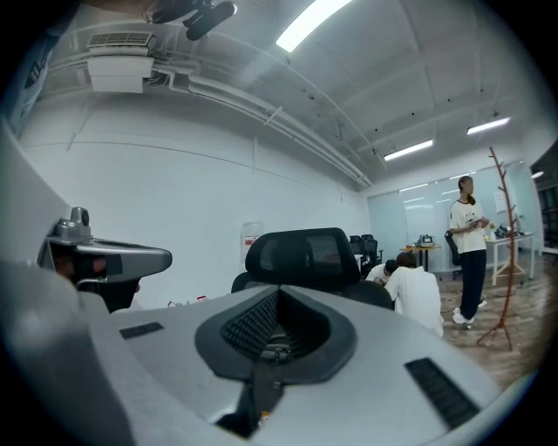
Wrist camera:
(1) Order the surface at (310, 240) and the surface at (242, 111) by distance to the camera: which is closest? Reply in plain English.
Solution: The surface at (310, 240) is closer.
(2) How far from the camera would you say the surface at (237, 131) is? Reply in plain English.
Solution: Roughly 5.3 ft.
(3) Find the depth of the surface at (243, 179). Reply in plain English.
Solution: 5.2 ft, roughly.
